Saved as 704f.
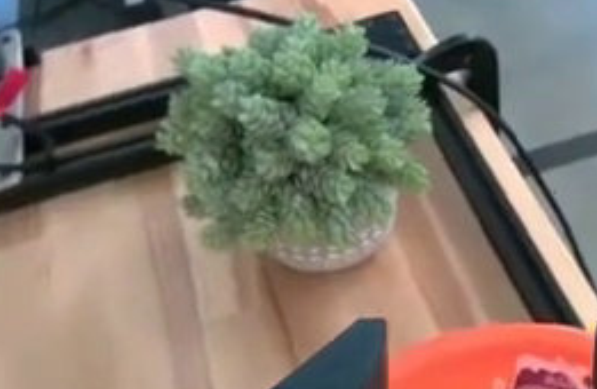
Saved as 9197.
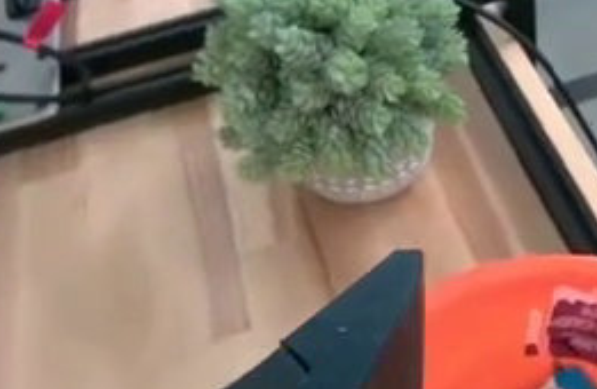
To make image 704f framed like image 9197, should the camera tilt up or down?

Down

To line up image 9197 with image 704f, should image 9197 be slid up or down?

Down

